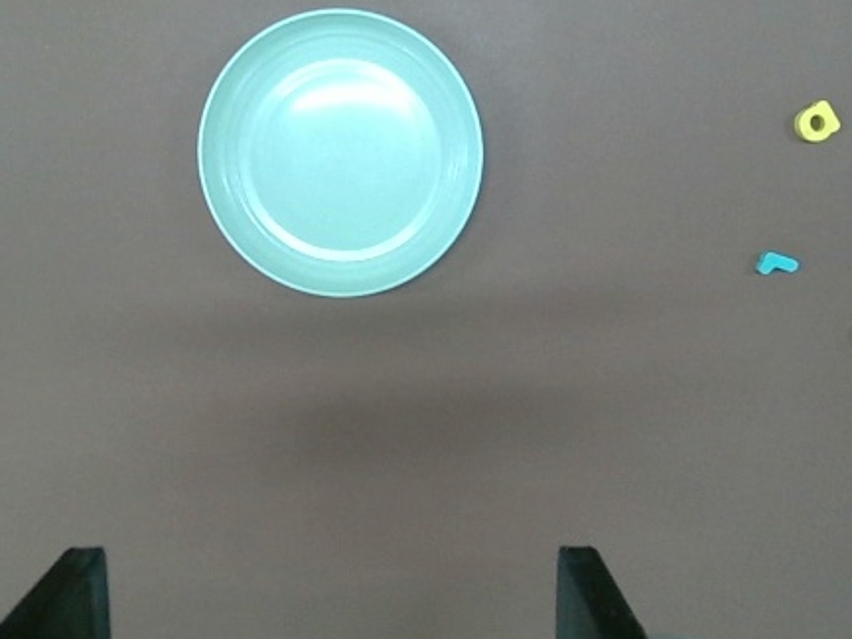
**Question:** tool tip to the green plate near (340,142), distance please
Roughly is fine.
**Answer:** approximately 16 in

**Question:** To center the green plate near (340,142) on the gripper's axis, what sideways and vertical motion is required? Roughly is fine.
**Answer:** 1 in to the left, 5 in up

